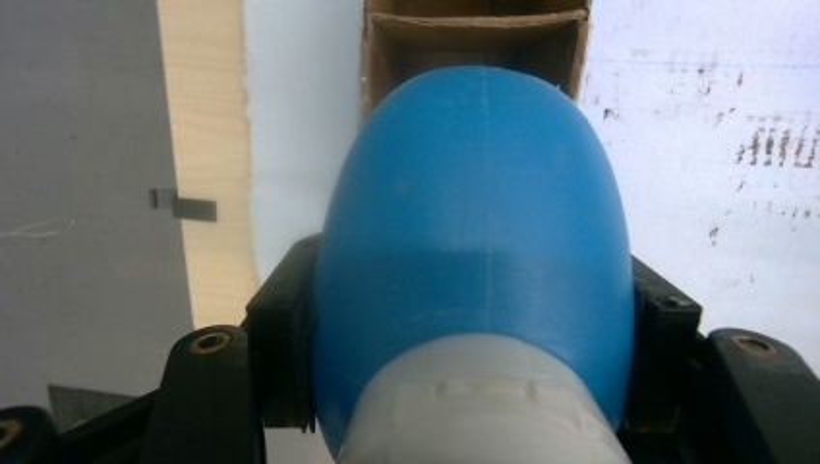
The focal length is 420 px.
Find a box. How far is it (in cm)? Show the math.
Location: (523, 35)
Edges: (362, 59), (583, 59)
Apparent span = 583 - 362 = 221 px
Physical span ≈ 10.0 cm
Distance from the camera = focal length · physical span / apparent span = 420 · 10.0 / 221 = 19.0 cm
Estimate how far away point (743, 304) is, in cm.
38.3
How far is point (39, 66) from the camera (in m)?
1.008
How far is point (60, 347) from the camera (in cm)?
122.3
